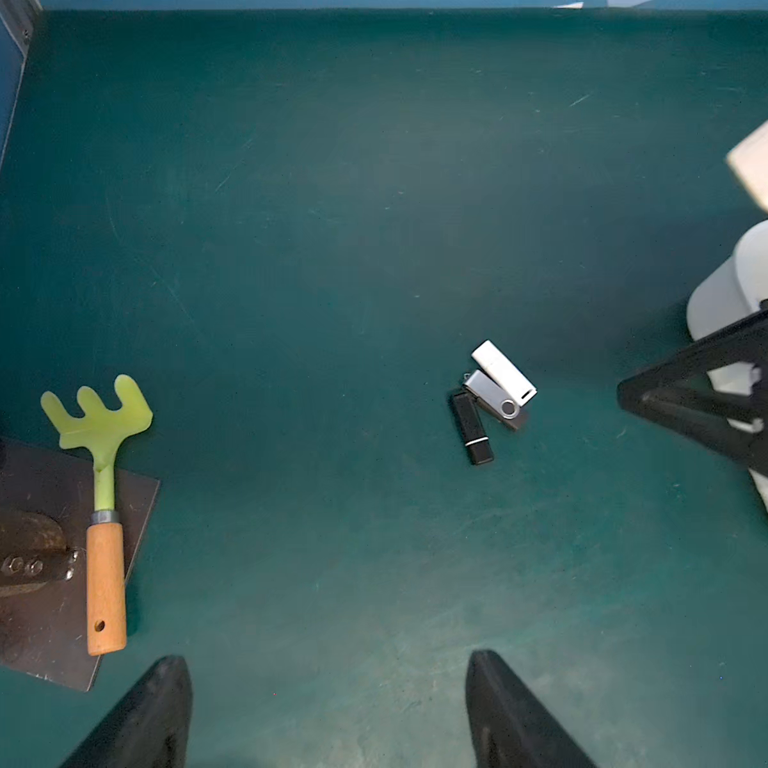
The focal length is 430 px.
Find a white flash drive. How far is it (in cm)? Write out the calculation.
Position in the image: (489, 358)
Edge pixels: (479, 347), (529, 399)
Span in the image = √((529 - 479)² + (399 - 347)²) = 72 px
Actual span ≈ 5.5 cm
Distance from the camera = focal length × actual span / span in the image = 430 × 5.5 / 72 = 32.8 cm
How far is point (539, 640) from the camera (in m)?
0.299
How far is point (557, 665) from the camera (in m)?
0.295
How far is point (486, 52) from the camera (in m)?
0.443
